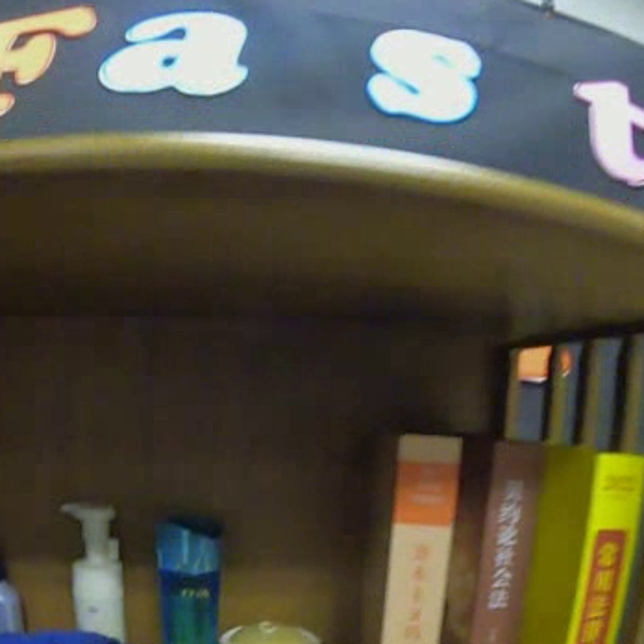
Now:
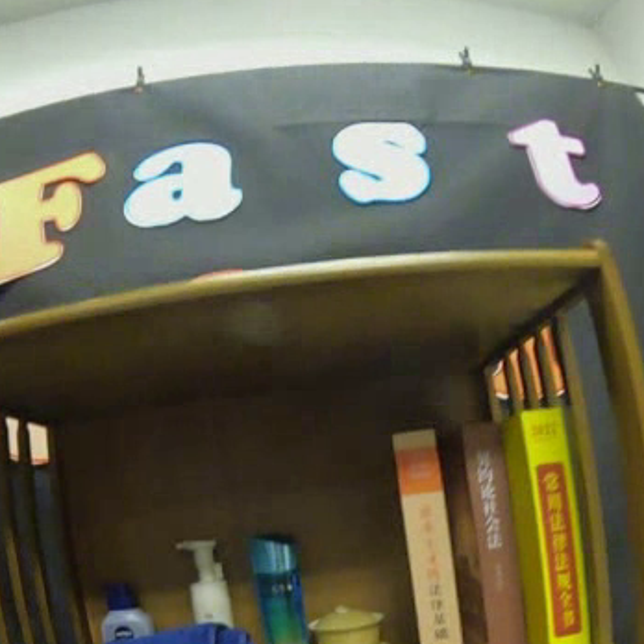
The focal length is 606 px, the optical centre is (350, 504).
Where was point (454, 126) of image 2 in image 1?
[517, 61]
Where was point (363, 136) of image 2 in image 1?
[411, 44]
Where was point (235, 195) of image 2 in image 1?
[239, 73]
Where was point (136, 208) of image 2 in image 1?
[115, 69]
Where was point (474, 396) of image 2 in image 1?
[490, 382]
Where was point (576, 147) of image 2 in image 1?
[642, 120]
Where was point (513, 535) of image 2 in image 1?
[524, 596]
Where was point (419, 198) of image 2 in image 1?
[454, 124]
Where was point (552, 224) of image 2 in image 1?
[594, 190]
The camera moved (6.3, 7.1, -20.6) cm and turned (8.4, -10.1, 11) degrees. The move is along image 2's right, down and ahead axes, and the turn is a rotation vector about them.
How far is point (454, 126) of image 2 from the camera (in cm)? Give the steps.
Same point in image 1: (517, 61)
Lens distortion: too large to triangulate
Depth by eye ≈ 120.5 cm
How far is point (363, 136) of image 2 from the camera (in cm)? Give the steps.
Same point in image 1: (411, 44)
Lens distortion: too large to triangulate
Depth by eye ≈ 117.6 cm
